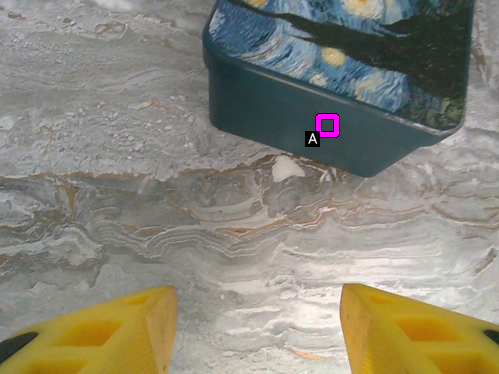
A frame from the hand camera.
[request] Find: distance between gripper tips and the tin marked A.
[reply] About 10.2 cm from the tin marked A.
